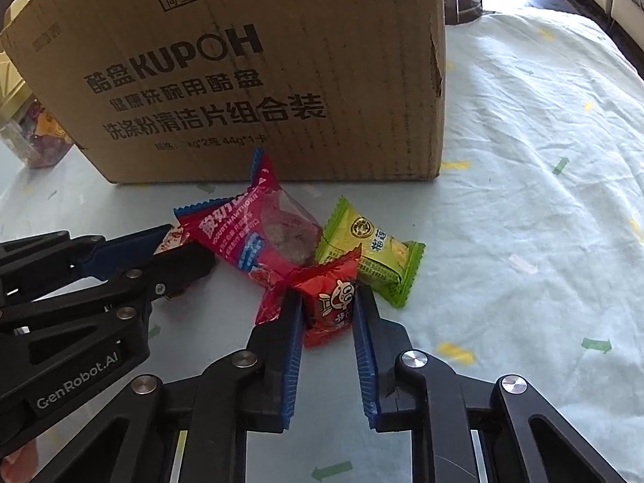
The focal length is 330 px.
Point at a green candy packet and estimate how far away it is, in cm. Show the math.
Position in the image: (387, 263)
Endpoints: (325, 226), (414, 277)
Span in pixels = √((414 - 325)² + (277 - 226)²) = 103 px
True span ≈ 4.3 cm
Depth = focal length × true span / span in pixels = 330 × 4.3 / 103 = 13.8 cm
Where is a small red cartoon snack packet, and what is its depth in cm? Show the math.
Position in the image: (261, 229)
Endpoints: (218, 255), (292, 198)
Span in pixels = √((292 - 218)² + (255 - 198)²) = 93 px
True span ≈ 3.9 cm
Depth = focal length × true span / span in pixels = 330 × 3.9 / 93 = 13.8 cm
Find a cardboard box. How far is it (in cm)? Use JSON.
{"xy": [270, 4], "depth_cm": 9.3}
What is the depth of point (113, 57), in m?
0.116
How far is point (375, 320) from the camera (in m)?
0.096
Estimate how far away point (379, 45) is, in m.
0.100
